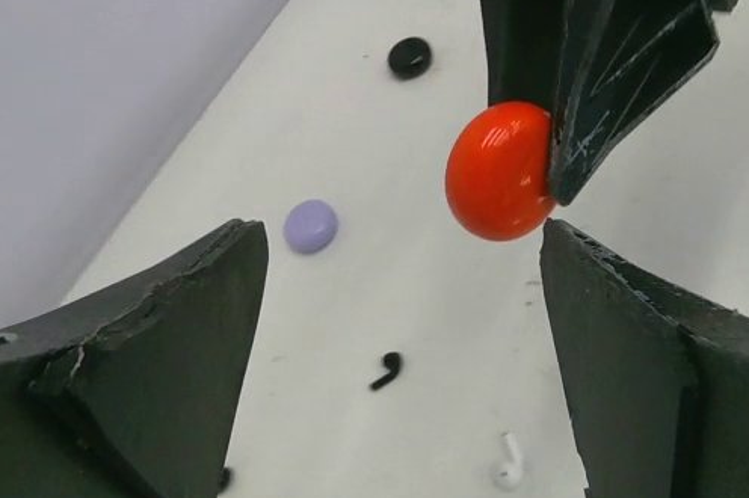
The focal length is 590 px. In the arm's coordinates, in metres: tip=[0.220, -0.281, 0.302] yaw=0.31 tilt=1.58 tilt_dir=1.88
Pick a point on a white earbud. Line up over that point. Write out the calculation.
White earbud: pixel (508, 474)
Going straight down, the gripper lands at: (587, 481)
Error right in the image: about -0.046 m
Error up in the image: about 0.007 m
Image right, in the arm's axes = (cos(yaw), sin(yaw)) = (cos(0.31), sin(0.31)) = (0.952, 0.305)
Image up, in the arm's axes = (-sin(yaw), cos(yaw)) = (-0.305, 0.952)
Move = error right * image right + error up * image up = -0.046 * (0.952, 0.305) + 0.007 * (-0.305, 0.952) = (-0.046, -0.007) m
New position = tip + move = (0.220, -0.281) + (-0.046, -0.007) = (0.174, -0.288) m
Distance to move = sqrt((-0.046)^2 + (-0.007)^2) = 0.047 m
Already lined up (within 0.02 m)? 0.047 >= 0.02, so no
